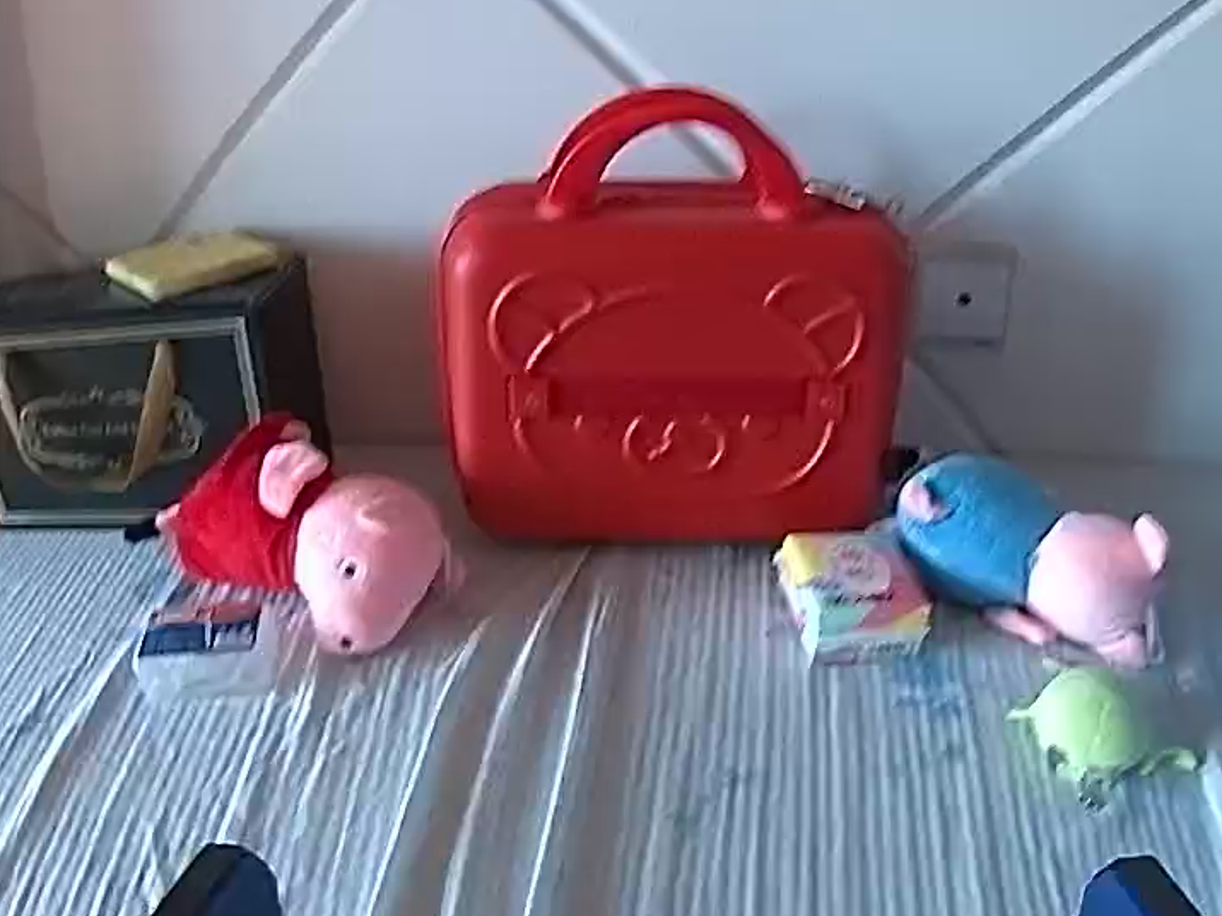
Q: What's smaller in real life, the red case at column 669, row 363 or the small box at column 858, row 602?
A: the small box
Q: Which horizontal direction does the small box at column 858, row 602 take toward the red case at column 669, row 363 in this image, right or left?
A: left
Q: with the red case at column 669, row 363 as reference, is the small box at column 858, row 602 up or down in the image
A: down
